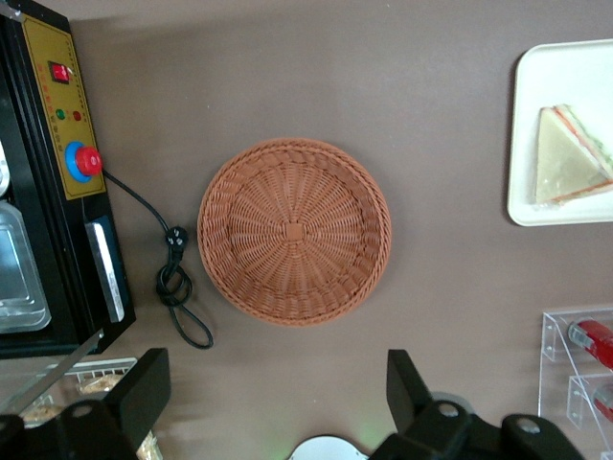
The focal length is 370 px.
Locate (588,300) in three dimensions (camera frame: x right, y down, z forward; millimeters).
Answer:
(475, 111, 627)

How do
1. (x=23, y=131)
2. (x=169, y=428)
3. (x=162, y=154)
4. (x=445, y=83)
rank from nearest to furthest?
(x=23, y=131)
(x=445, y=83)
(x=162, y=154)
(x=169, y=428)

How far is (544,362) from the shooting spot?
2.161ft

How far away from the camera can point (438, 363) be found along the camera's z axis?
0.667 meters

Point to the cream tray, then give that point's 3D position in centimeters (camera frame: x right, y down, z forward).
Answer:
[555,85], at (36.3, -22.1, 54.5)

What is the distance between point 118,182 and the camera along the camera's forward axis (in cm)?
60.0

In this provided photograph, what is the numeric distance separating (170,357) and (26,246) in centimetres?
30.0

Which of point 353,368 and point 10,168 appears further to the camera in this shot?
point 353,368

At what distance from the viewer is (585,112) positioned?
0.554m

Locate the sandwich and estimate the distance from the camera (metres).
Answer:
[571,158], 0.517 metres

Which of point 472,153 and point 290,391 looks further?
point 290,391

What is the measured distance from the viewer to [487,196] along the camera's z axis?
1.937 ft

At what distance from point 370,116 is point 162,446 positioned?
0.733m

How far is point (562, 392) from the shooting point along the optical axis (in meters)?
0.672

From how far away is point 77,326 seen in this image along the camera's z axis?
519 mm

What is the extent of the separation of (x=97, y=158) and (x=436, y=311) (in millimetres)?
596

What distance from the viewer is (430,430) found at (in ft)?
0.314

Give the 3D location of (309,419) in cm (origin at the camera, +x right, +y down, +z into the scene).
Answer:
(0.1, 35.1, 70.6)

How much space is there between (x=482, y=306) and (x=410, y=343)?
0.139 metres

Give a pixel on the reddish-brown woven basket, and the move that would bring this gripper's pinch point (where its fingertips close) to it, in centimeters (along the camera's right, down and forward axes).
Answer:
[294,232], offset (-1.1, -5.7, 43.5)
